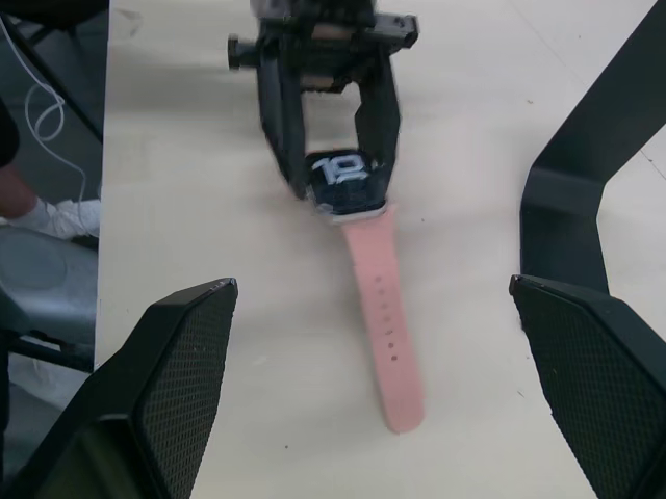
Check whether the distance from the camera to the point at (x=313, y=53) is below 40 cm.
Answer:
yes
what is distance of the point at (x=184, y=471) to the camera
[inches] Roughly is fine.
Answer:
3 in
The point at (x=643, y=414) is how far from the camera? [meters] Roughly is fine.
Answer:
0.06 m
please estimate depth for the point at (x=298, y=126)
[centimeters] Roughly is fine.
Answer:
19 cm
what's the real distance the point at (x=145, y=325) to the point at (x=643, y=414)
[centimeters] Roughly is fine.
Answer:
8 cm
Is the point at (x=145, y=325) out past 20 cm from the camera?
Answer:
no
